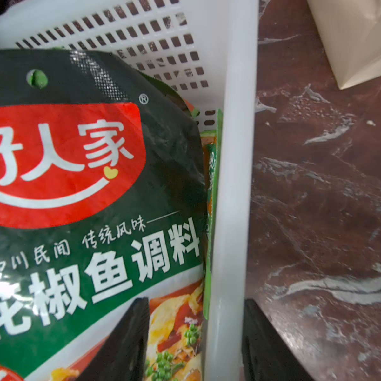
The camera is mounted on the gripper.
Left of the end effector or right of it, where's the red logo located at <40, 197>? It's left for the red logo located at <40, 197>.
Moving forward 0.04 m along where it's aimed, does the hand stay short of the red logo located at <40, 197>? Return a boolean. false
